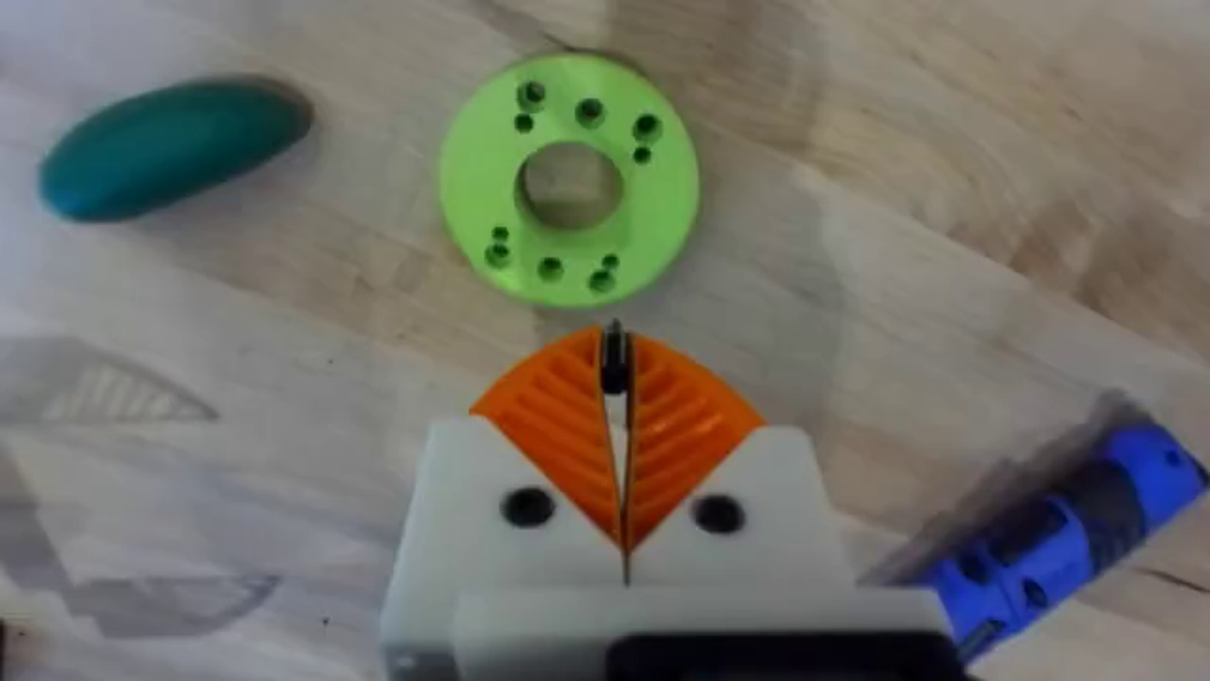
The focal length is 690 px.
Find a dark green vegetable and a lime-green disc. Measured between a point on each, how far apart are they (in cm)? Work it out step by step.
Dark green vegetable: pixel (186, 135), depth ≈ 21.5 cm
Lime-green disc: pixel (570, 97), depth ≈ 22.0 cm
Gap in the image plane ≈ 12.0 cm
Depth gap = 22.0 - 21.5 = 0.5 cm
Distance = √(gap in the image plane² + depth gap²) = √(12.0² + 0.5²) = 12.0 cm
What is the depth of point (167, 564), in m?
0.344
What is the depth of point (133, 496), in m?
0.322
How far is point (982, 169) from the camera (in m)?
0.258
